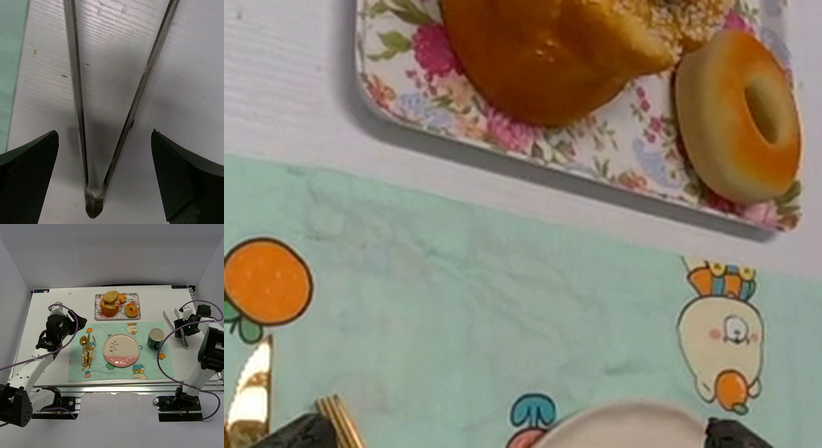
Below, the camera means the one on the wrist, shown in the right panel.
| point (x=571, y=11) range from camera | 36.0 centimeters |
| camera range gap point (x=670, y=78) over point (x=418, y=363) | 14.5 centimeters |
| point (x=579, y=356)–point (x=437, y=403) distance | 8.3 centimeters |
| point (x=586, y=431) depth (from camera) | 38.7 centimeters |
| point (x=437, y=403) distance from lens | 35.0 centimeters |
